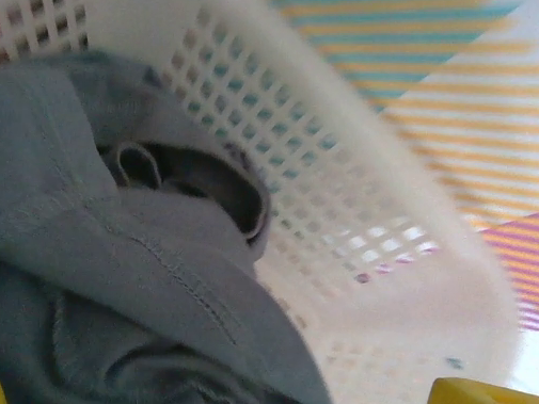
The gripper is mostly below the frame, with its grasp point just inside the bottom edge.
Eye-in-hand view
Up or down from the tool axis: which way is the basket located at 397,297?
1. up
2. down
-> 2. down
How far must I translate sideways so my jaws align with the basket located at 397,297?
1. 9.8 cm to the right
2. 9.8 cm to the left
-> 1. 9.8 cm to the right
